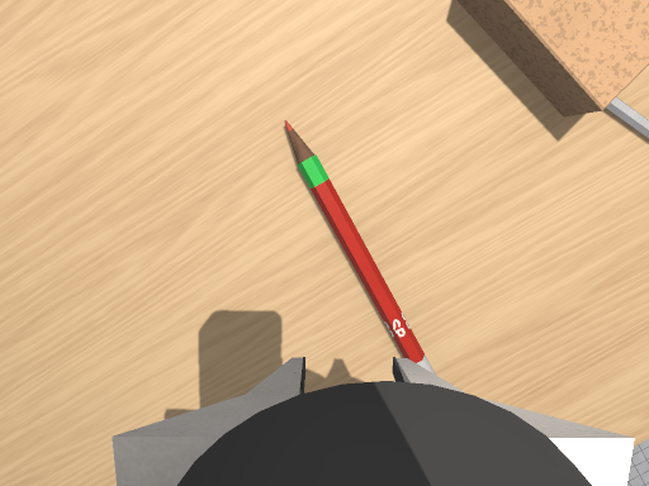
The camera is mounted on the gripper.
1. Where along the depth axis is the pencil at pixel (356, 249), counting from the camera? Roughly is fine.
roughly 19 centimetres
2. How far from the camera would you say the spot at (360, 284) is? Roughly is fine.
roughly 20 centimetres
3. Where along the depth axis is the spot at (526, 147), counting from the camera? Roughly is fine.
roughly 19 centimetres
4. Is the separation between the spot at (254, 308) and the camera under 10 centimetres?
no
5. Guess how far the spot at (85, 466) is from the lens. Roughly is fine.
roughly 22 centimetres
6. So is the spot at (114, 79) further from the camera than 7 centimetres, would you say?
yes
